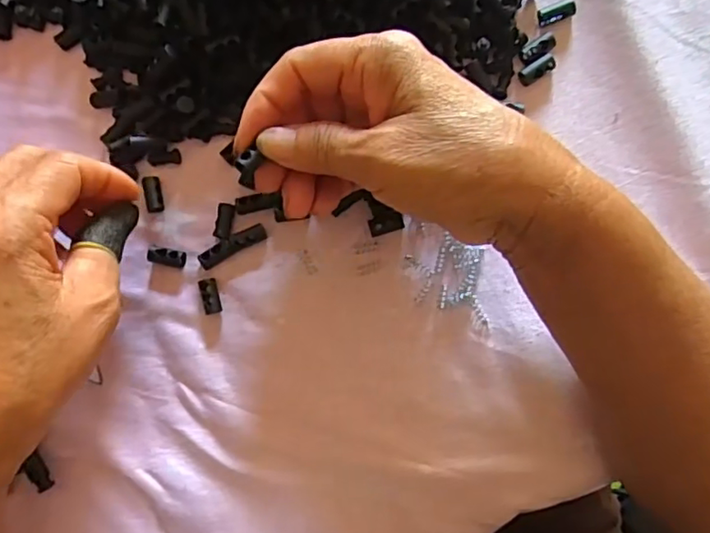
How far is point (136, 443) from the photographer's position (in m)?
0.302

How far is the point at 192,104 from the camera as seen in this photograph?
297mm

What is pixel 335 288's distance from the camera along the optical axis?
30.1 cm

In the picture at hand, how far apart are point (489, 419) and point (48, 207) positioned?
221 mm

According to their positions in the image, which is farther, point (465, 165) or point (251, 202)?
point (251, 202)

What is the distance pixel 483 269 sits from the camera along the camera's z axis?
0.298 metres

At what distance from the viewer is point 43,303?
22.3 cm

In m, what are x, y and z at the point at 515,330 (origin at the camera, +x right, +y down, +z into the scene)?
(0.082, 0.033, 0.293)

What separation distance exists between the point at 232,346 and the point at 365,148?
0.136 metres

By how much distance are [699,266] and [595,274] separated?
0.104 m

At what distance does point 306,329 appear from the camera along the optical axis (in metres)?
0.300

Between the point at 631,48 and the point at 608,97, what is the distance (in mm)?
27

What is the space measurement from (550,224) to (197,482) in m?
0.214

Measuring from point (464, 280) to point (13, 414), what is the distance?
205 mm

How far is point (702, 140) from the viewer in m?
0.289

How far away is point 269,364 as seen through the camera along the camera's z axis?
300 mm

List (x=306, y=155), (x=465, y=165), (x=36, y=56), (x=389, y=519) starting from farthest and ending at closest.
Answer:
(x=36, y=56)
(x=389, y=519)
(x=306, y=155)
(x=465, y=165)

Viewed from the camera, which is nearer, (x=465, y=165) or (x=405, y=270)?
(x=465, y=165)

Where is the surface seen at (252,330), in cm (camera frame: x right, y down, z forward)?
(-5.3, 3.3, 30.3)

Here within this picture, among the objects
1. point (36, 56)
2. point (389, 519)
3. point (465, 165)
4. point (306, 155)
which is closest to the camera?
point (465, 165)

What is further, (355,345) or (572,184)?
(355,345)

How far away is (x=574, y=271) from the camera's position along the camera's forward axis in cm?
23.1

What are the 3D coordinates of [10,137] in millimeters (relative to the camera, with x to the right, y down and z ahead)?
(-190, -71, 323)
